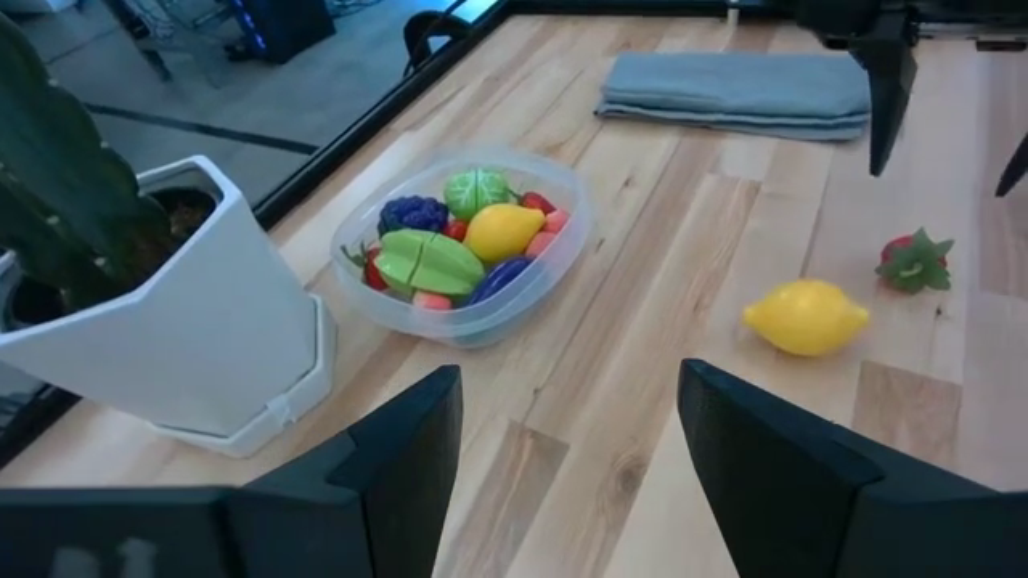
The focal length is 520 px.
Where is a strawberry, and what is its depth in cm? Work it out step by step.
Position in the image: (911, 270)
Opposite edges: (911, 293), (916, 232)
Span in the image = √((916 − 911)² + (293 − 232)²) = 61 px
Actual span ≈ 3.7 cm
Distance from the camera = focal length × actual span ÷ span in the image = 520 × 3.7 ÷ 61 = 31.5 cm
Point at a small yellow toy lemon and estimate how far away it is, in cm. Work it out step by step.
Position in the image: (805, 318)
Opposite edges: (774, 291), (842, 346)
Span in the image = √((842 − 774)² + (346 − 291)²) = 87 px
Actual span ≈ 4.6 cm
Distance from the camera = focal length × actual span ÷ span in the image = 520 × 4.6 ÷ 87 = 27.5 cm
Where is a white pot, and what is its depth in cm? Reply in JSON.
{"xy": [201, 352], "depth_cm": 27.2}
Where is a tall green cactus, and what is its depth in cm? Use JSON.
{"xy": [87, 233], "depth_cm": 24.3}
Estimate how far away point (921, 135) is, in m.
0.411
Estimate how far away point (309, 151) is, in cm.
232.6
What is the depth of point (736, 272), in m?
0.356
